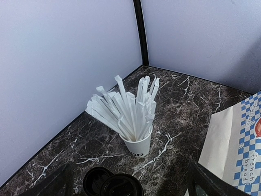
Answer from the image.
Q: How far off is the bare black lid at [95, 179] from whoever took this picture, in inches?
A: 13.1 inches
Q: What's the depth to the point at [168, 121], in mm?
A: 485 millimeters
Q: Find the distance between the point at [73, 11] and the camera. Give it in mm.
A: 441 millimeters
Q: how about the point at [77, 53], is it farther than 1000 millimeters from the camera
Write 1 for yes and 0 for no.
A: 0
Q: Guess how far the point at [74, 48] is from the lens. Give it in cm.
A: 50.4 centimeters
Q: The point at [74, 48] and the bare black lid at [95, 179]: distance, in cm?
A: 47.0 centimeters
